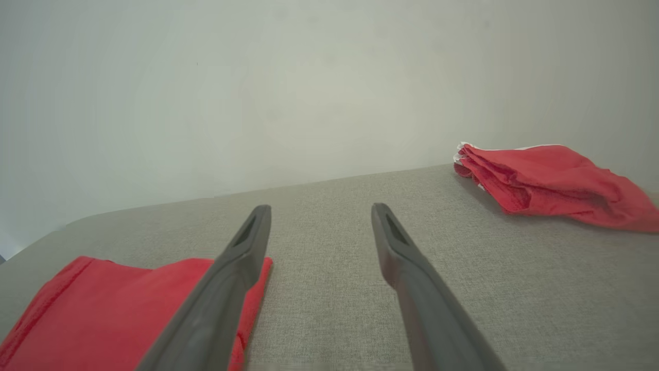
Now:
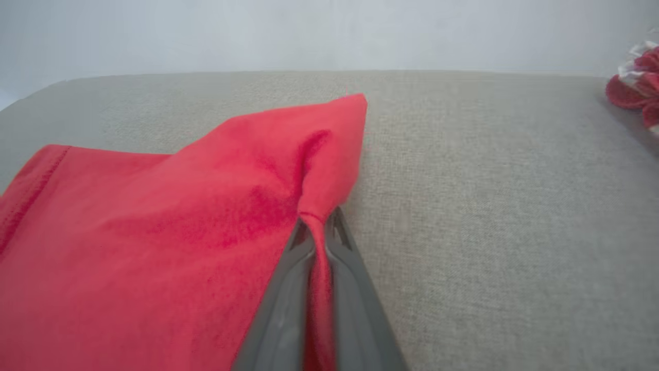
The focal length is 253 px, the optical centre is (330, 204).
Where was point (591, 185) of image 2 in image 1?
[437, 221]
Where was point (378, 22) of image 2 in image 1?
[328, 149]
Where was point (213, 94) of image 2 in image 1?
[218, 207]
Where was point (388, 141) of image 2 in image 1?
[330, 217]
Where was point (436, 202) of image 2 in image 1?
[355, 243]
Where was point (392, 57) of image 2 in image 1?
[343, 169]
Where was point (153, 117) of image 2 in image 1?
[176, 226]
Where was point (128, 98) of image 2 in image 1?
[154, 217]
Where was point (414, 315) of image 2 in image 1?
[342, 298]
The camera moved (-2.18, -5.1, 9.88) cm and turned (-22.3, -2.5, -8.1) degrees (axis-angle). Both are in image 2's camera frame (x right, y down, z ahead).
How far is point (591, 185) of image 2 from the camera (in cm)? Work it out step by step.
Same point in image 1: (437, 221)
Lens distortion: too large to triangulate
Estimated depth ≈ 12.7 cm
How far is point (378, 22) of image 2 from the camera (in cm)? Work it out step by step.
Same point in image 1: (328, 149)
Lens distortion: small
Corrected for the turn = (328, 149) rotated by (22.3, 2.5, 8.1) degrees = (357, 31)
Disparity in x = 357 − 378 = -21 px
Pixels from centre = 357 − 330 = 27 px
Depth = (focal length × move right − pixels from centre × move ahead) / disparity = (253 × (-2.18) − 27 × 9.88) / (-21) = (-551.54 − 266.76) / (-21) = -818.3 / (-21) = 39.0 cm
